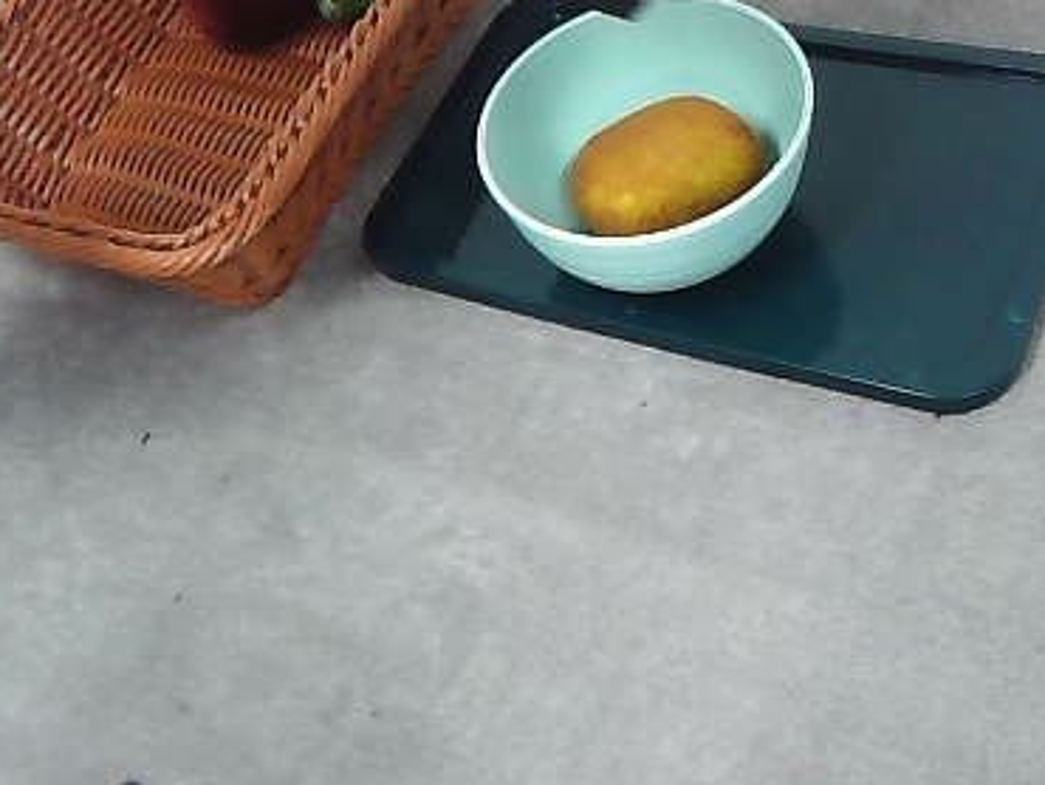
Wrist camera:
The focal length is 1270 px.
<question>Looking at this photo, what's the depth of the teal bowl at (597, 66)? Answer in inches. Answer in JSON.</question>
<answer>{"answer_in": 19}</answer>
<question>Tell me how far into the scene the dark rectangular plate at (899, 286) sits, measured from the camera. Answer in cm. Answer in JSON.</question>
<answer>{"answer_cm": 45}</answer>
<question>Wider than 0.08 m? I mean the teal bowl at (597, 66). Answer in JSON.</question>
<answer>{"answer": true}</answer>
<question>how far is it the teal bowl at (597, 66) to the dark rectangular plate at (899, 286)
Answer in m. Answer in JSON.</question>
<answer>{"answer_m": 0.14}</answer>
